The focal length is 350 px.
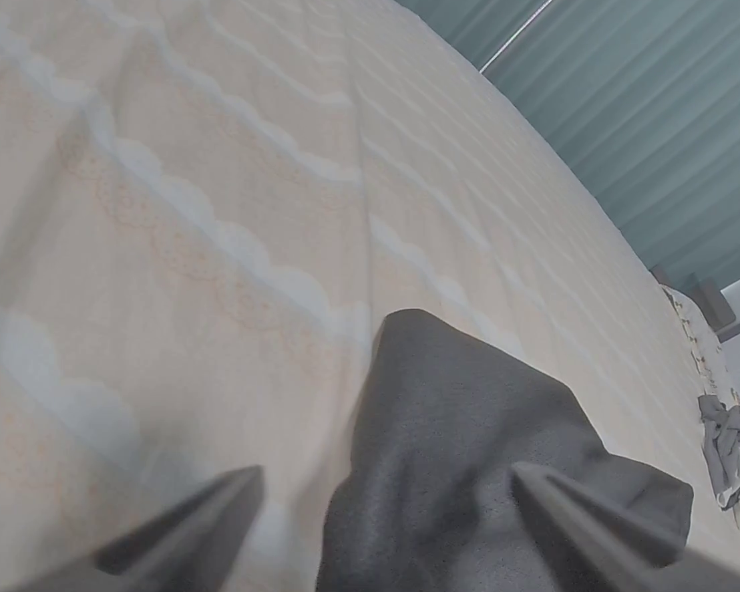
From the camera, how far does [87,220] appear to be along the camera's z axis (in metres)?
0.091

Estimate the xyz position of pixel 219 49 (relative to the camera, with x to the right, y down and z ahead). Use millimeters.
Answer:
(-96, -155, 181)

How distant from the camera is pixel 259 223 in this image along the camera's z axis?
0.437 feet

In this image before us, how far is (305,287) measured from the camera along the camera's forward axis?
0.427 feet

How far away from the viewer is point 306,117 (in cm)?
19.5

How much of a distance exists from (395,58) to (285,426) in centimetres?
48.2

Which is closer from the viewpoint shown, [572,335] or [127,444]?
[127,444]

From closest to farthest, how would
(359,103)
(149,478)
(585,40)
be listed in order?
1. (149,478)
2. (359,103)
3. (585,40)

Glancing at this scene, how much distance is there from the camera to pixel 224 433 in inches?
3.42

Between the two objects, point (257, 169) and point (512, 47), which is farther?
point (512, 47)

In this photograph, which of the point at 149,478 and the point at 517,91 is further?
the point at 517,91

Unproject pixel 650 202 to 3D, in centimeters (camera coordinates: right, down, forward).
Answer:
(131.6, -44.5, 131.1)

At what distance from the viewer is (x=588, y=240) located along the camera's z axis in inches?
21.94

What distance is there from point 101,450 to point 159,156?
107 mm

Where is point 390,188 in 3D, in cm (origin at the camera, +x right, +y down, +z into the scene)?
(1.2, -6.7, 21.3)

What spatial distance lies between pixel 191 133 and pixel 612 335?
0.457 meters

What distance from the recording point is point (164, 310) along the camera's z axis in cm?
9.4

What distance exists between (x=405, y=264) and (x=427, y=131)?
0.199 meters

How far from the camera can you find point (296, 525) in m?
0.087

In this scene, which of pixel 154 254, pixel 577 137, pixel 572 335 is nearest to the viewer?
pixel 154 254

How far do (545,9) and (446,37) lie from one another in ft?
1.389

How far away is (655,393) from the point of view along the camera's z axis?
0.395 m

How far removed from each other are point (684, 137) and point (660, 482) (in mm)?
1660
